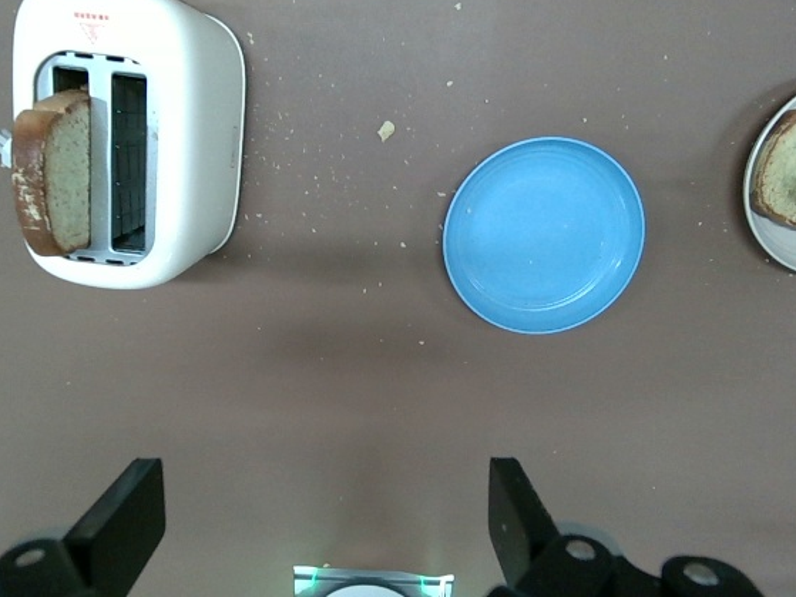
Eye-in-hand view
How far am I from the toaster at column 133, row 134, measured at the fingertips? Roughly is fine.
35 cm
